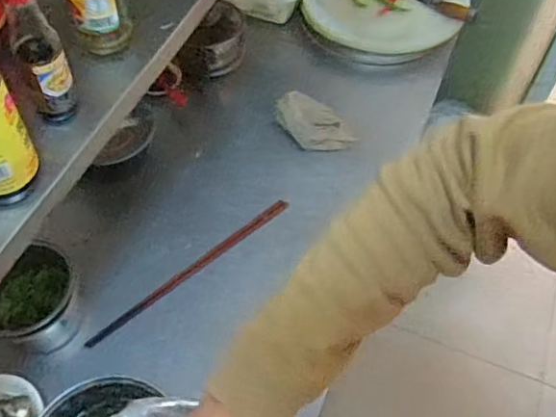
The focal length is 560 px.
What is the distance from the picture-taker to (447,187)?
1.376 feet

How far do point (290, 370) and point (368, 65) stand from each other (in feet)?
3.141

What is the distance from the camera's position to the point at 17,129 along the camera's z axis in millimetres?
506

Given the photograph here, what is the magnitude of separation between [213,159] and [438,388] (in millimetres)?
1044

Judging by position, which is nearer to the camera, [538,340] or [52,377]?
[52,377]

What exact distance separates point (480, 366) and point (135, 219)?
117.5 centimetres

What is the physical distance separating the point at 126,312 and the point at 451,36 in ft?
2.934

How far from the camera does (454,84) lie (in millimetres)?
1673

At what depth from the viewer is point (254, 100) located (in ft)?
3.859

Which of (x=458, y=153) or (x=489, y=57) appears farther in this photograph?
(x=489, y=57)

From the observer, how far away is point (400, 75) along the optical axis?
4.097 feet

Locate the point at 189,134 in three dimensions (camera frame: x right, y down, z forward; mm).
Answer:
(-175, -145, 1097)

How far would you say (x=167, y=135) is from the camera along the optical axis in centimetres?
107.7

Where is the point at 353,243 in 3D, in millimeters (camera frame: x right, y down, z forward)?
(57, 26, 429)

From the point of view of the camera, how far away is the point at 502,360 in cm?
167.9

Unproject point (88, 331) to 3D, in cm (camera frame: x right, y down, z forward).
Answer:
(-29.8, 19.3, 87.8)

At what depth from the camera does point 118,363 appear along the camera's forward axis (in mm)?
872

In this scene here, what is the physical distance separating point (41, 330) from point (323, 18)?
88.2cm

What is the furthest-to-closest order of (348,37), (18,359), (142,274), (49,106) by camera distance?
(348,37), (142,274), (18,359), (49,106)

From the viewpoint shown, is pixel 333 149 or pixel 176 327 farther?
pixel 333 149

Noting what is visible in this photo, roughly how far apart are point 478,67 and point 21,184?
142.4 cm

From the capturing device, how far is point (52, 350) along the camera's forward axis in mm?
862

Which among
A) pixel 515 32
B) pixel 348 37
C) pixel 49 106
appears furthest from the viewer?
pixel 515 32
